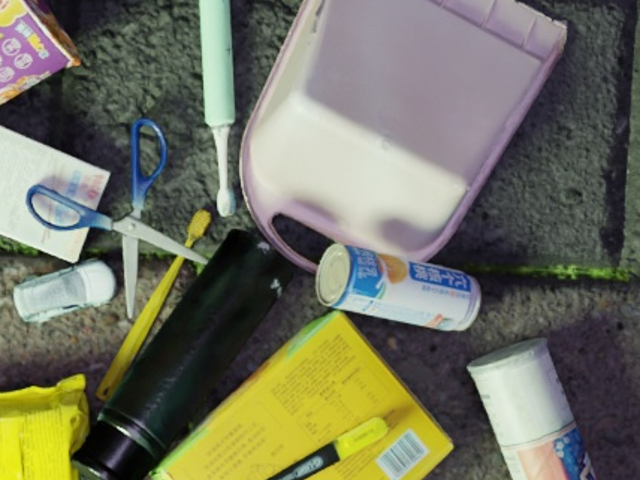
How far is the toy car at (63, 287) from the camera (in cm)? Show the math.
Edge pixels: (15, 307), (114, 275)
Actual span parallel to the image plane ~ 9.1 cm
Apparent span = sqrt((114 - 15)**2 + (307 - 275)**2) = 104 px
Focal length ~ 1370 px
Depth = focal length * actual span / apparent span = 1370 * 9.1 / 104 = 119.9 cm
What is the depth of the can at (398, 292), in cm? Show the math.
Edge pixels: (316, 271), (479, 308)
Actual span parallel to the image plane ~ 14.2 cm
Apparent span = sqrt((479 - 316)**2 + (308 - 271)**2) = 167 px
Depth = focal length * actual span / apparent span = 1370 * 14.2 / 167 = 116.5 cm
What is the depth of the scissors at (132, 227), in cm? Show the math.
Edge pixels: (46, 185), (130, 317)
Actual span parallel to the image plane ~ 13.4 cm
Apparent span = sqrt((130 - 46)**2 + (317 - 185)**2) = 156 px
Depth = focal length * actual span / apparent span = 1370 * 13.4 / 156 = 117.7 cm
